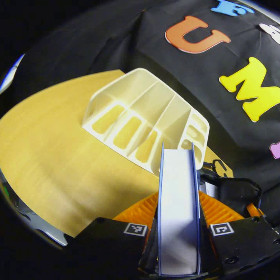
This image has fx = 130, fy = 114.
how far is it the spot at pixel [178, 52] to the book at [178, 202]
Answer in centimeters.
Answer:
54.2cm
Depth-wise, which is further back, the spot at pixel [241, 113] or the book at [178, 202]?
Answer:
the spot at pixel [241, 113]
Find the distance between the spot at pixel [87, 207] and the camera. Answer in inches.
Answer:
8.0in
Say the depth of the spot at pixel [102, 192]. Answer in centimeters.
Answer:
23.8cm
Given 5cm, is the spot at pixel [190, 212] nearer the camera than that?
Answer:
nope
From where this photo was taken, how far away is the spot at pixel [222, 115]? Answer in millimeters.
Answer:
477mm
